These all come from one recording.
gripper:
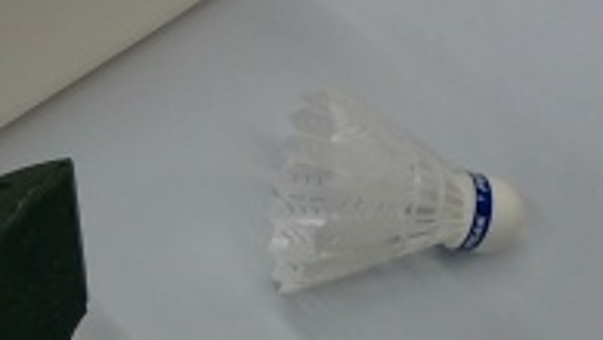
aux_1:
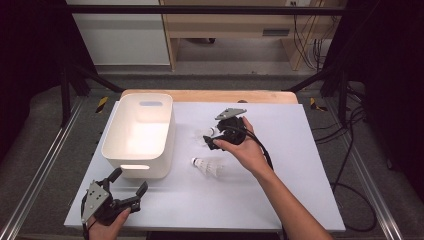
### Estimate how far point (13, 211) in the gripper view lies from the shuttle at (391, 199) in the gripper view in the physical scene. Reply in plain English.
Approximately 15cm.

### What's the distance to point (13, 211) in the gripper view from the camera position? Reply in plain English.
That's 8cm.

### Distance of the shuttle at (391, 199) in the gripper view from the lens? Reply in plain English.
Depth: 21cm.

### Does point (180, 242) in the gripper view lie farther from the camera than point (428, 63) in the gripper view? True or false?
False

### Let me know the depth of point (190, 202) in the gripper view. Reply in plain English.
Looks like 24cm.

